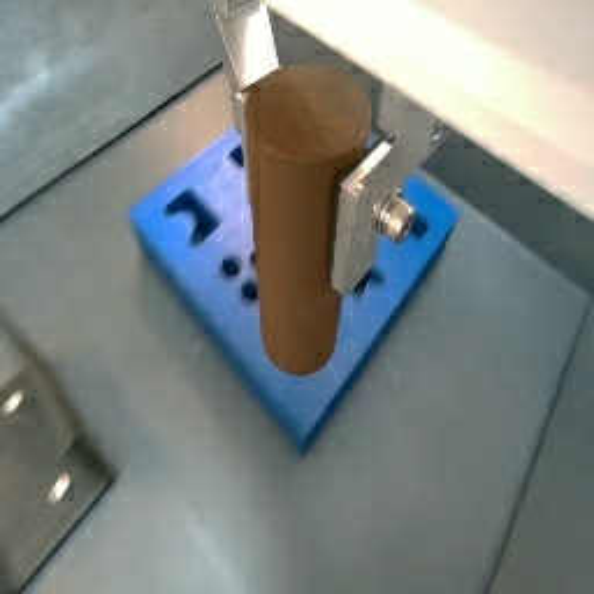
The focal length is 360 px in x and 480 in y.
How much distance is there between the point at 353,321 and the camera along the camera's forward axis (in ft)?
0.980

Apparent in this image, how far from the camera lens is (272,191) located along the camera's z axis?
0.376 ft

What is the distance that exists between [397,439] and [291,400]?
10.7cm

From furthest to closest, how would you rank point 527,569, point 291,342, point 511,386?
point 511,386 → point 527,569 → point 291,342

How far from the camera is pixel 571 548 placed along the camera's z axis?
9.75 inches

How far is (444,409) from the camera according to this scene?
1.058ft

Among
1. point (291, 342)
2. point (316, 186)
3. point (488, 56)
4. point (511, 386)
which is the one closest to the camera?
point (488, 56)

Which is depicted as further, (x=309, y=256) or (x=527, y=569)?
(x=527, y=569)

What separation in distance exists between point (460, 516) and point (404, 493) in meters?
0.045

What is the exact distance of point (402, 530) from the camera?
28.1 cm

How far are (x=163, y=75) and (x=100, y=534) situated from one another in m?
0.412

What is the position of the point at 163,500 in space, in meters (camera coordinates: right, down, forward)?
(-0.100, 0.121, 0.285)

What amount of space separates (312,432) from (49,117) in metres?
0.398

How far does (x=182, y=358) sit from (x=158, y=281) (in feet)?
0.236

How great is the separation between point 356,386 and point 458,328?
117 mm

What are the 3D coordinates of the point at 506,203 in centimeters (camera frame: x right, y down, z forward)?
(23.7, -7.7, 39.3)

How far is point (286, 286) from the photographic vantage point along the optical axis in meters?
0.141

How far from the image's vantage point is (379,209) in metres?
0.111

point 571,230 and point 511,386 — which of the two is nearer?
point 511,386

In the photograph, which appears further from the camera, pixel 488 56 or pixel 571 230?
pixel 571 230

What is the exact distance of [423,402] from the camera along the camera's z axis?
1.064 ft

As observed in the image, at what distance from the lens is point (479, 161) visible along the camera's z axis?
0.394m

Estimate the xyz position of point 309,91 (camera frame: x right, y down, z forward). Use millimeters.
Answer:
(6, -50, 118)
